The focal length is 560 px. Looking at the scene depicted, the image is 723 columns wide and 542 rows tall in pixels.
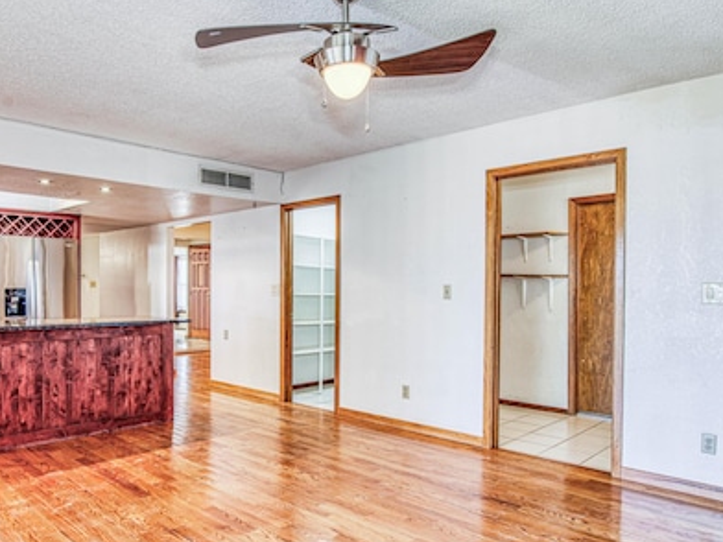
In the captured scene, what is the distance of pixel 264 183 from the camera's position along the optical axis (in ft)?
18.7

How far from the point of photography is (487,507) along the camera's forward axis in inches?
124

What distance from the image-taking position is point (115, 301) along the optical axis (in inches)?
357

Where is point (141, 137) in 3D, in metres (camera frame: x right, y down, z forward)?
(-1.77, -1.07, 4.38)

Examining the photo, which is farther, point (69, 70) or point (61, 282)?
point (61, 282)

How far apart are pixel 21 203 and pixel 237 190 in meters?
2.99

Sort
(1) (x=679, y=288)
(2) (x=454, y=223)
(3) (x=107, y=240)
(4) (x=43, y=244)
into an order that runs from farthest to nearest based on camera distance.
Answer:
(3) (x=107, y=240)
(4) (x=43, y=244)
(2) (x=454, y=223)
(1) (x=679, y=288)

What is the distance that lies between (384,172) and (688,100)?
223 centimetres

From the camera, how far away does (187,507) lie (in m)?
2.89

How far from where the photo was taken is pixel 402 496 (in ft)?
10.6

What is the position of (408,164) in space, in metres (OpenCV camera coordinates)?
(0.37, -0.88, 4.89)

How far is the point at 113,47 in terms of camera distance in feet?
9.12

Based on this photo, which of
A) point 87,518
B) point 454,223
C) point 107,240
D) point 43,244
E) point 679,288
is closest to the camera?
point 87,518

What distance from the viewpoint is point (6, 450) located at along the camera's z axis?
3.70m

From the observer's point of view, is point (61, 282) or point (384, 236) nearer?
point (384, 236)

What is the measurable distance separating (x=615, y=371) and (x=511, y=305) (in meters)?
2.28

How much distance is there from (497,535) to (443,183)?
8.99 feet

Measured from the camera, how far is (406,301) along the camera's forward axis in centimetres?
486

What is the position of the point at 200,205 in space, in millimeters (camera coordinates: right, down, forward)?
(-1759, -703, 5968)

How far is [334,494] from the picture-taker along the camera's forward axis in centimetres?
321

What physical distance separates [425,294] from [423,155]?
44.8 inches

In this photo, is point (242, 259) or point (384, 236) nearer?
point (384, 236)

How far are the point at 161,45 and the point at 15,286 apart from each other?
4.65m
